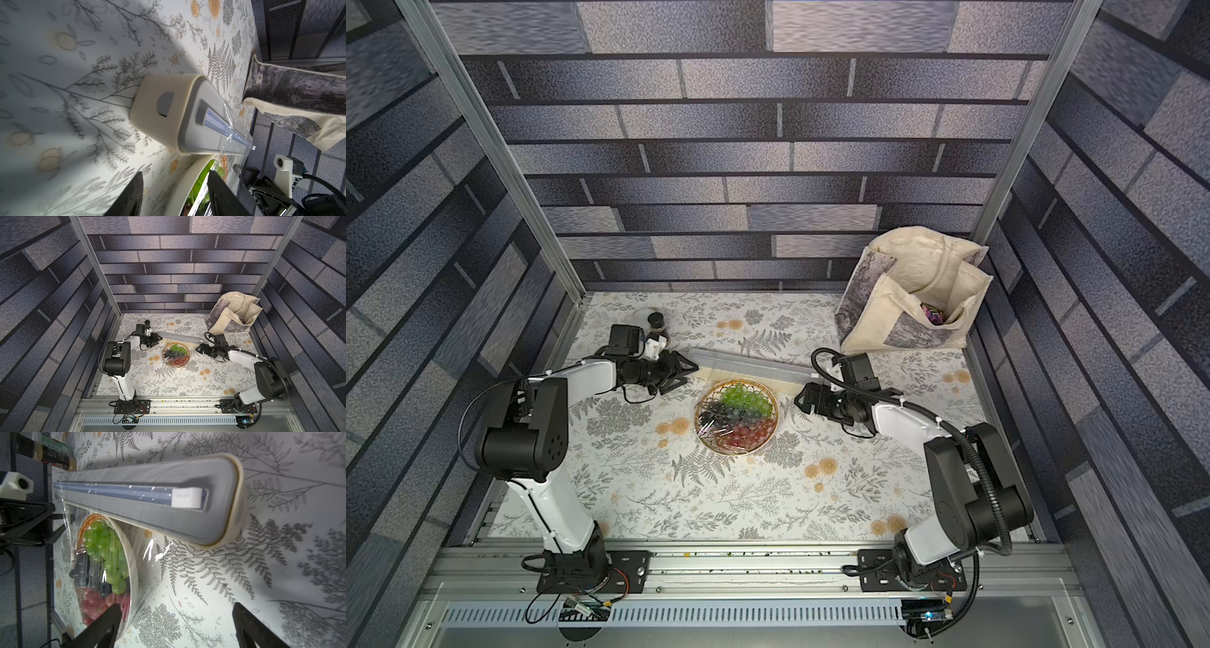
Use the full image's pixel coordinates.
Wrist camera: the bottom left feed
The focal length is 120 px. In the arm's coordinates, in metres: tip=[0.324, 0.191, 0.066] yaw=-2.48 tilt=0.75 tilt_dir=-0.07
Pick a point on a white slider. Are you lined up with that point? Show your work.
White slider: at (187, 497)
Going straight down, the gripper lands at: (203, 587)
Offset right in the picture ≈ 0.018 m, ignoring height (the point only appears left of the landing spot because of the viewpoint)
Offset up in the picture ≈ 0.076 m
Picture right, in the arm's axes = (cos(yaw), sin(yaw)) = (cos(-2.48), sin(-2.48)) = (-0.789, -0.614)
Picture up, in the arm's axes = (-sin(yaw), cos(yaw)) = (0.614, -0.789)
Move = offset right × picture right + offset up × picture up = 0.018 × (-0.789, -0.614) + 0.076 × (0.614, -0.789) = (0.032, -0.071) m
Target = tip + move = (0.324, 0.191) + (0.032, -0.071) = (0.356, 0.120) m
Distance to move = √(0.032² + (-0.071)²) = 0.078 m
Lined up (within 0.02 m)? 0.078 ≥ 0.02, so no
